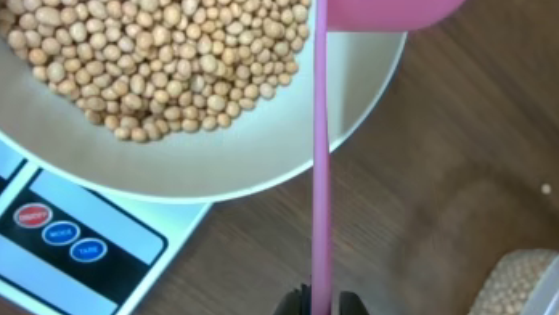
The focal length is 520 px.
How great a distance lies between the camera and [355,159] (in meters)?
0.31

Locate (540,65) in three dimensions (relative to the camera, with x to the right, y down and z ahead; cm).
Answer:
(17.9, -6.3, 34.0)

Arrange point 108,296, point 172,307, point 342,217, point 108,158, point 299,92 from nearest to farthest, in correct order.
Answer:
point 108,158 → point 299,92 → point 108,296 → point 172,307 → point 342,217

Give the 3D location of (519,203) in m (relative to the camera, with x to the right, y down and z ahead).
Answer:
(0.163, 0.031, 0.342)

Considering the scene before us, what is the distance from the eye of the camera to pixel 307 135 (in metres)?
0.20

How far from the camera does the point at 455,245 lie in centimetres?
32.9

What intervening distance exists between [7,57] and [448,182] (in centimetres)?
24.9

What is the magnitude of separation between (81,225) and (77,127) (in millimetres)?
61

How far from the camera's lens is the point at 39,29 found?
204mm

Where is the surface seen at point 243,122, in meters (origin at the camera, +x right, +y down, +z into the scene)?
(-0.016, -0.016, 0.236)

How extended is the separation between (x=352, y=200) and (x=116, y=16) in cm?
16.7

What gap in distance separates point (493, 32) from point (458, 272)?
158 millimetres

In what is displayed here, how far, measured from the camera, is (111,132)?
22.0 centimetres

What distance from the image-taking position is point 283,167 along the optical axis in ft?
0.63

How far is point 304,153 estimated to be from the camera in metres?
0.20

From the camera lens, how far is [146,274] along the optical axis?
25.9 cm

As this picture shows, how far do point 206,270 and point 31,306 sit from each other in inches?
3.25

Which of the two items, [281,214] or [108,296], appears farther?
[281,214]

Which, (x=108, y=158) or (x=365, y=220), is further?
(x=365, y=220)

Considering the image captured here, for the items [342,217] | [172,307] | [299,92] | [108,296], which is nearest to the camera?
[299,92]

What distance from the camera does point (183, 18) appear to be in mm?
216

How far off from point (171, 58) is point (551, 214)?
11.07 inches

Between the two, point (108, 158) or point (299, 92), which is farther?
point (299, 92)
